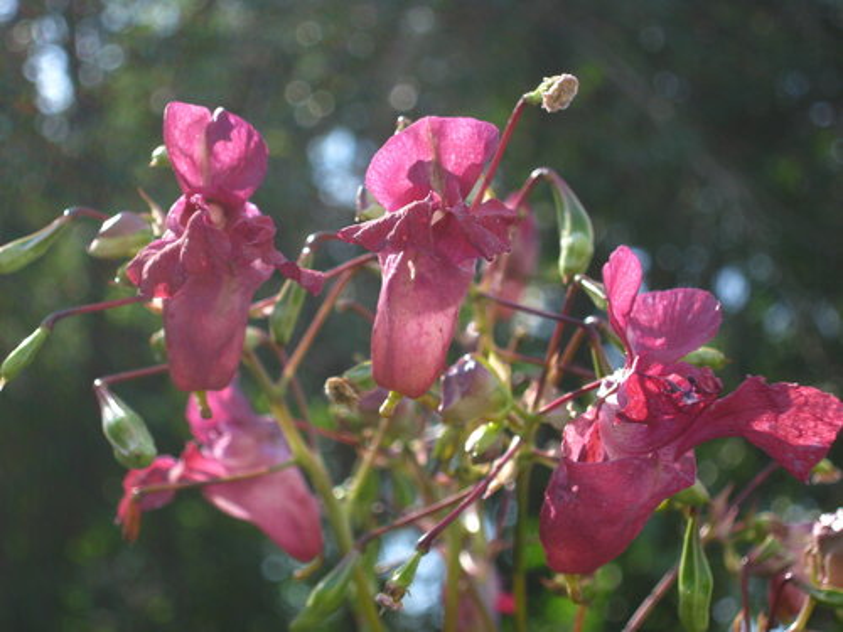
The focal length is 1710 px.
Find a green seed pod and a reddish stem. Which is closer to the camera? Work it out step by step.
Green seed pod: pixel (570, 228), depth ≈ 23.9 cm
Reddish stem: pixel (467, 499), depth ≈ 21.6 cm
Comparison: 21.6 < 23.9
Closer to the camera: reddish stem
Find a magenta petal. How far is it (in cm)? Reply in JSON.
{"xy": [604, 508], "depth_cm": 21.4}
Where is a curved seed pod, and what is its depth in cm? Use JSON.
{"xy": [125, 430], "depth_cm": 23.3}
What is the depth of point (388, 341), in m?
0.216
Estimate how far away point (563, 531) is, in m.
0.218
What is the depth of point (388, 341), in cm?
21.6
